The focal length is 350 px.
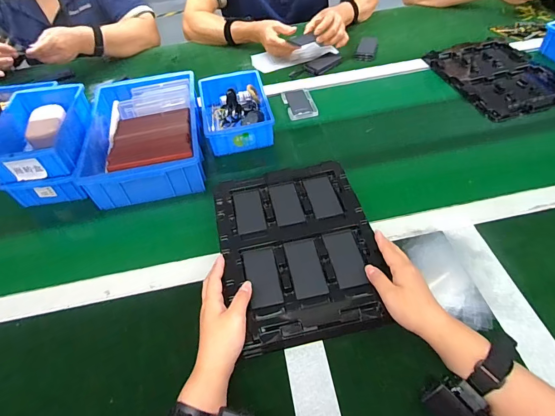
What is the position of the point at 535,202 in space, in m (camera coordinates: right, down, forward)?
(0.419, -0.008, 0.574)

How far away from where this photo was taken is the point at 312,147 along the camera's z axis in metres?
0.705

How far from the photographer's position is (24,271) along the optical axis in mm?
747

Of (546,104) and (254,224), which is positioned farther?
(546,104)

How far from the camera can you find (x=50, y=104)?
2.318 ft

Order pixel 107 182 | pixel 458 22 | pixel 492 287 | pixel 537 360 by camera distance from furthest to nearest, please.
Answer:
pixel 458 22
pixel 107 182
pixel 492 287
pixel 537 360

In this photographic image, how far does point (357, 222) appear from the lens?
1.704 ft

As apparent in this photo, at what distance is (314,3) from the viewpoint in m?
1.102

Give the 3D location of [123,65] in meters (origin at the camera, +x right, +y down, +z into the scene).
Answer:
(-0.425, -0.394, 0.976)

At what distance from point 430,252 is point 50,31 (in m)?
0.967

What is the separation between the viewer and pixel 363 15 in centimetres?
106.7

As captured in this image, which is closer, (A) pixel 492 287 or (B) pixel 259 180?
(A) pixel 492 287

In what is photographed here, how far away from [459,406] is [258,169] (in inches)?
18.07

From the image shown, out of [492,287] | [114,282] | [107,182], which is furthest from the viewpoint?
[107,182]

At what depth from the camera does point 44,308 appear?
1.657 ft

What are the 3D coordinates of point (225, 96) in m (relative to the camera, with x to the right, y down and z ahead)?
(-0.116, -0.248, 0.788)

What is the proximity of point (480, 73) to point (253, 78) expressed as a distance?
1.735 feet

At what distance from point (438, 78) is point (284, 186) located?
1.688 ft

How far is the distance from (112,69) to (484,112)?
0.928 meters

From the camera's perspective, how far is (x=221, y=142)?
2.235 ft

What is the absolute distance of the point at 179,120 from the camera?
66.4 cm

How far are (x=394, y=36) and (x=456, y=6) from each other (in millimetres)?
252
